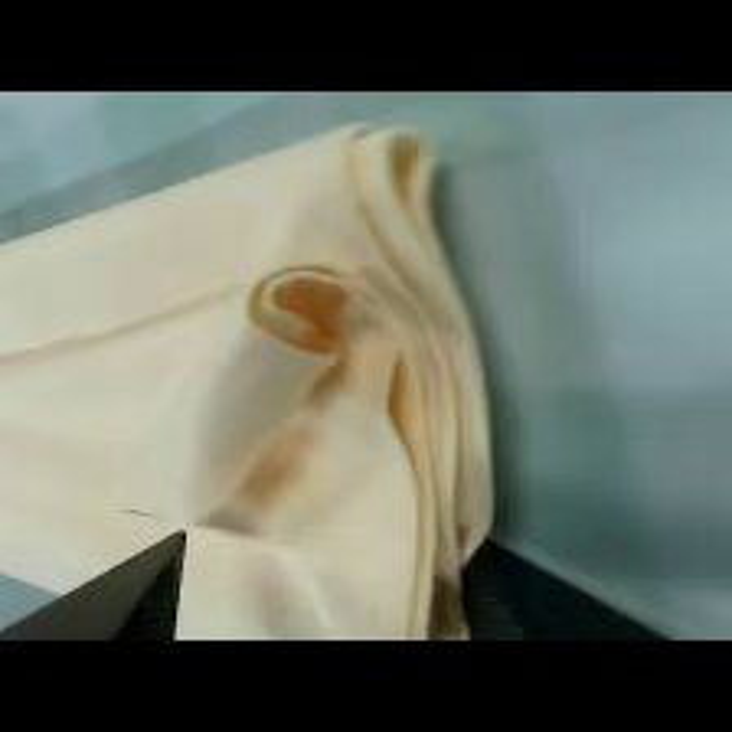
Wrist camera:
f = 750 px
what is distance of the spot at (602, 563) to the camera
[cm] Maybe 16.0 centimeters.
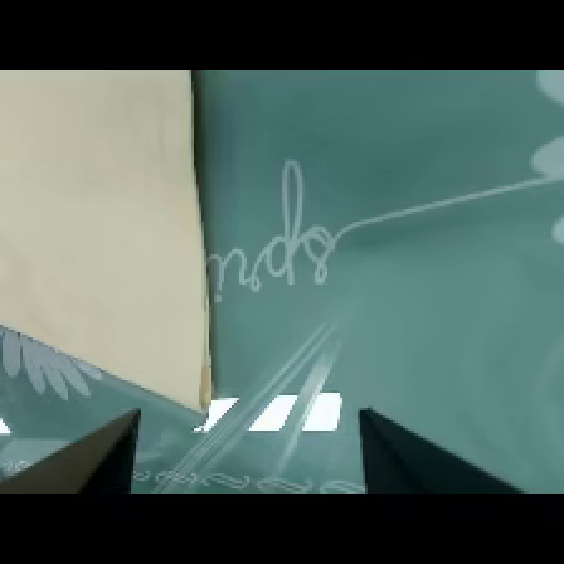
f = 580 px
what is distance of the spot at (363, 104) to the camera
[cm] Maybe 18.2 centimeters.
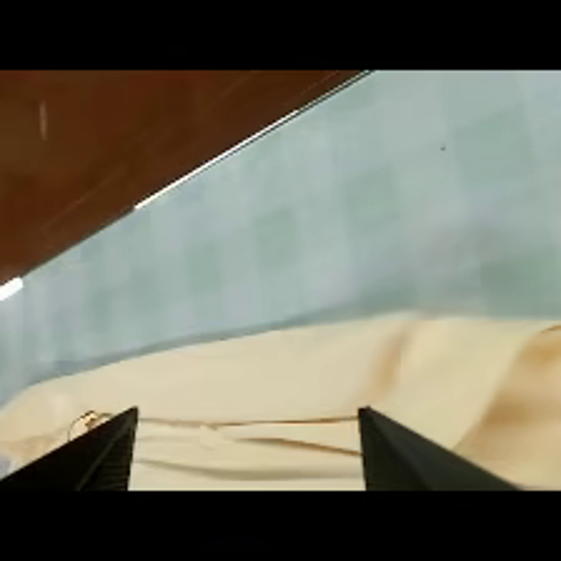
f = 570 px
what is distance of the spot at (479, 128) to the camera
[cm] Maybe 31.3 centimeters.
